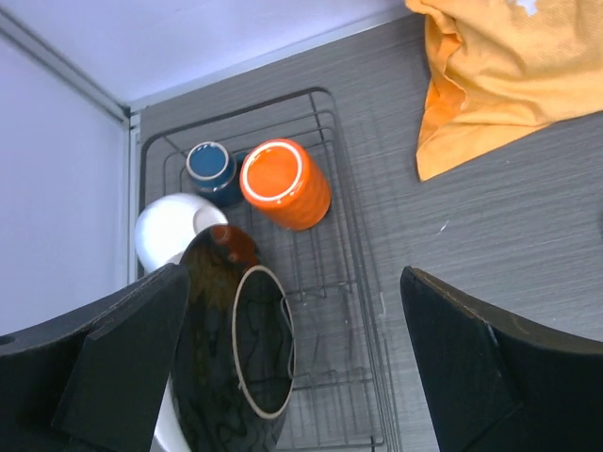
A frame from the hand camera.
If someone slid the dark blue cup farther out on the gripper's same side, would it move right or left as seen by the camera? Answer in JSON. Answer: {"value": "left"}
If the white bowl near [171, 221] were shoved to the left across the picture, would it head toward the edge or the middle? Answer in JSON. Answer: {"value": "the edge"}
Should a rope on the white bowl near [171, 221] be pulled rightwards to centre it in the frame? Answer in JSON. Answer: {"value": "yes"}
